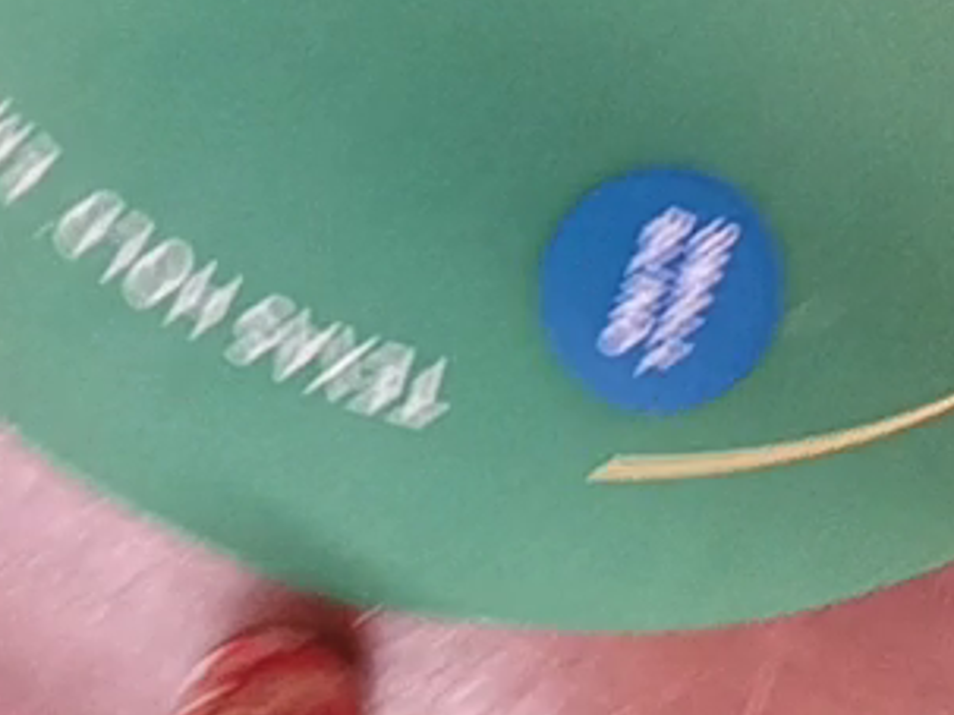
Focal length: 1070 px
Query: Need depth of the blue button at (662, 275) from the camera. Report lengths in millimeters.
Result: 213 mm
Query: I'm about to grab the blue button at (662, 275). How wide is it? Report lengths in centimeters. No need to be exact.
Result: 5 cm
